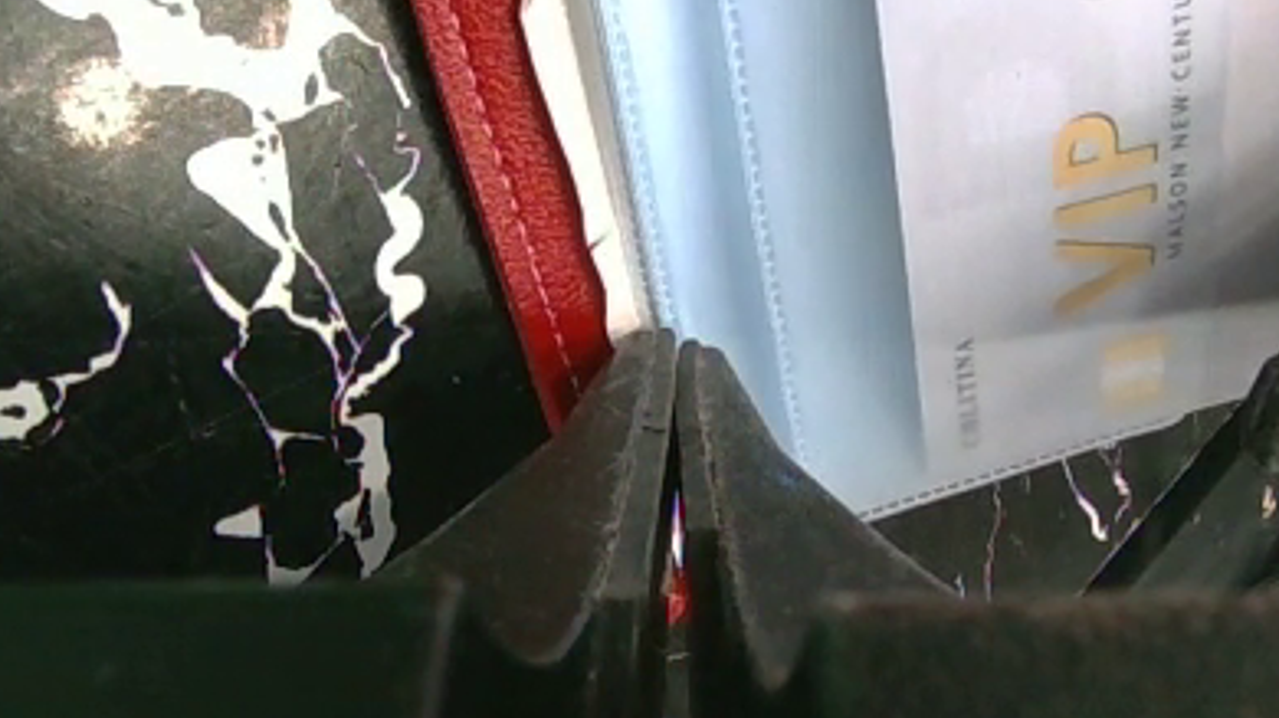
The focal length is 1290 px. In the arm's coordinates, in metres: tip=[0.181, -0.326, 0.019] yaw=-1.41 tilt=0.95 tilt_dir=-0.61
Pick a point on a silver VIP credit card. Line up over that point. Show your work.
Silver VIP credit card: at (1123, 73)
Going straight down, the gripper lands at: (635, 356)
Error right in the image ≈ 0.033 m
Error up in the image ≈ 0.036 m
Image right, in the arm's axes = (cos(yaw), sin(yaw)) = (cos(-1.41), sin(-1.41)) = (0.160, -0.987)
Image up, in the arm's axes = (-sin(yaw), cos(yaw)) = (0.987, 0.160)
Move = error right * image right + error up * image up = 0.033 * (0.160, -0.987) + 0.036 * (0.987, 0.160) = (0.041, -0.027) m
New position = tip + move = (0.181, -0.326) + (0.041, -0.027) = (0.222, -0.353) m
Distance to move = sqrt(0.041^2 + (-0.027)^2) = 0.049 m
Lined up before the move (within 0.02 m)? 0.049 >= 0.02, so no
